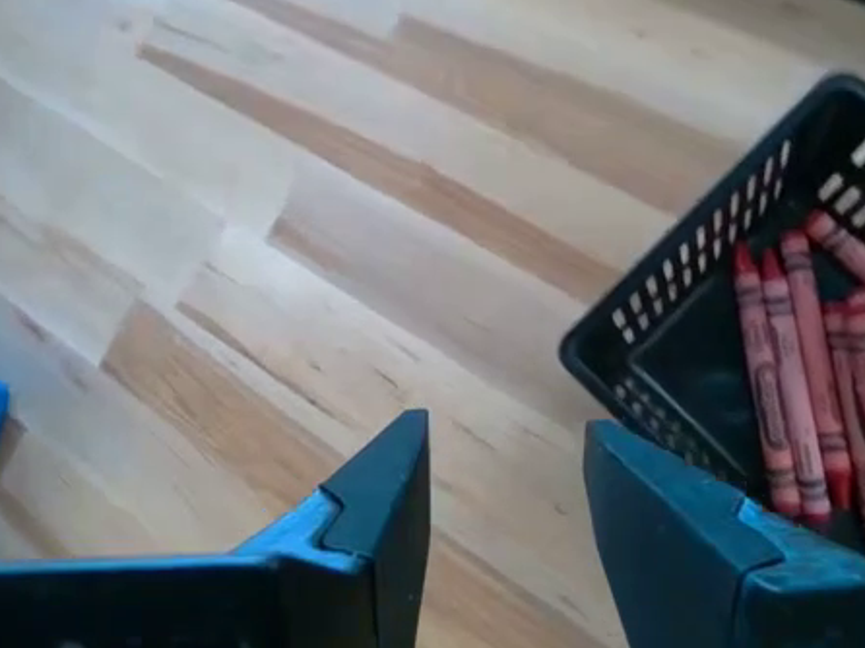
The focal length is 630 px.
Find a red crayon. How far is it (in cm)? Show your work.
Location: (794, 245)
Edges: (791, 231), (845, 509)
Size in pixels = √((845 - 791)² + (509 - 231)²) = 283 px
Real size ≈ 9.4 cm
Distance from the camera = focal length · real size / size in pixels = 630 · 9.4 / 283 = 20.9 cm
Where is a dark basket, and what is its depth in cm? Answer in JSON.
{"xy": [850, 160], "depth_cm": 18.8}
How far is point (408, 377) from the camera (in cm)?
25.3
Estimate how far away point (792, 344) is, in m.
0.207
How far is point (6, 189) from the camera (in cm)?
31.4
